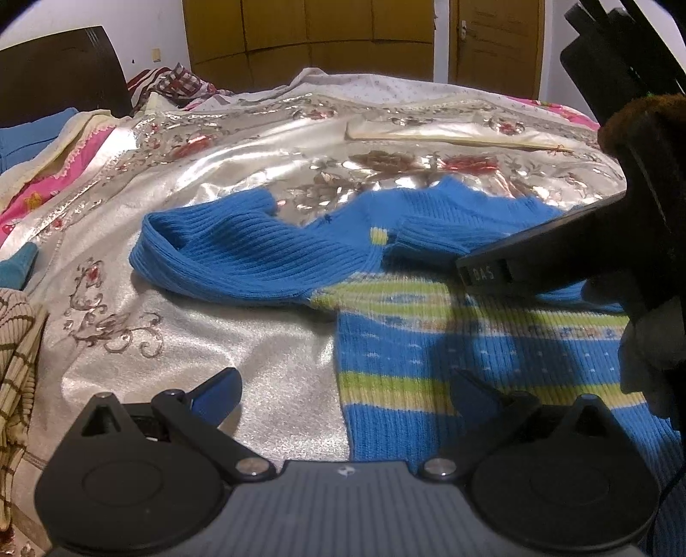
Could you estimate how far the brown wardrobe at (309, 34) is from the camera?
Around 154.4 cm
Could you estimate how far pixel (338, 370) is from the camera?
Around 17.7 cm
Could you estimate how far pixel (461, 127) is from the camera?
Around 55.5 cm
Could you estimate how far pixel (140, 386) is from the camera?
Around 16.8 cm
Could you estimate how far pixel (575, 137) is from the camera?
Around 56.6 cm
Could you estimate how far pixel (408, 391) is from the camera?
Around 16.3 cm
